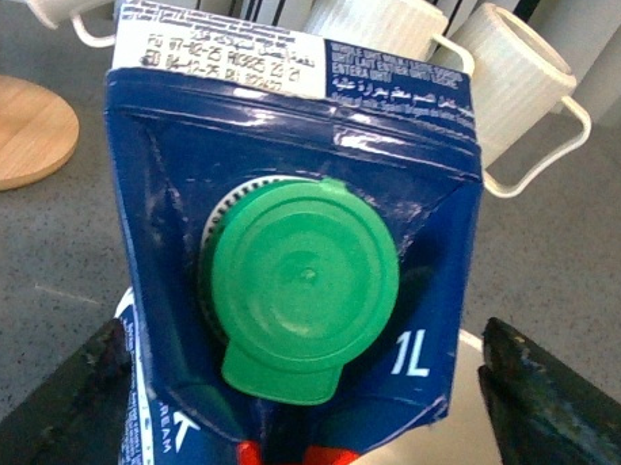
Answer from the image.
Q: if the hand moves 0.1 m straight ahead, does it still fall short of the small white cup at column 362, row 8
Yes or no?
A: Yes.
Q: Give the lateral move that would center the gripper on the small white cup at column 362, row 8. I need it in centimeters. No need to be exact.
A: 6 cm to the right.
